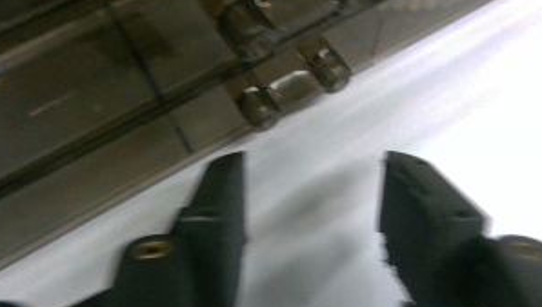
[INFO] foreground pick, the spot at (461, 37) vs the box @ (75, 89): the box @ (75, 89)
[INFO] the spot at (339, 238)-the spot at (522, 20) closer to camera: the spot at (339, 238)
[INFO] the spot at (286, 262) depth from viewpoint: 12 centimetres
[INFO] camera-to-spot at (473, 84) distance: 14 centimetres
